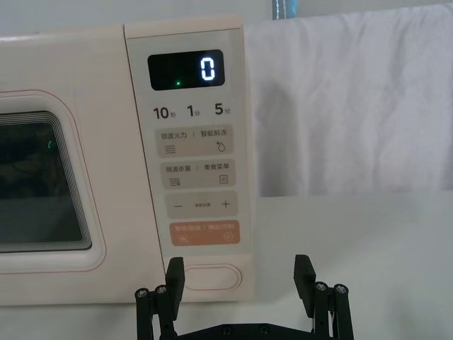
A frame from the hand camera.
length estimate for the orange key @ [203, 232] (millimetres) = 58
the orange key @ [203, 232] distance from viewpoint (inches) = 9
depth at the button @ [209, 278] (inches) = 10
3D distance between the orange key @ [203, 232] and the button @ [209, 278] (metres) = 0.05
